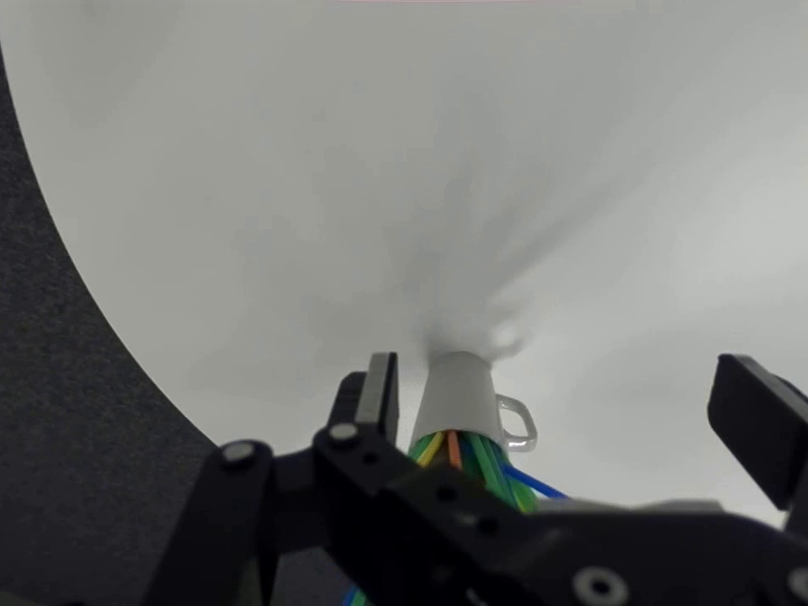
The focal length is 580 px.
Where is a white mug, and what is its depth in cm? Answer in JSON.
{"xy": [464, 405], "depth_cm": 49.8}
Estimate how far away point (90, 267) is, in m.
0.529
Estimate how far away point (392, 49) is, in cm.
39.8
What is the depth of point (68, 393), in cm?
183.3
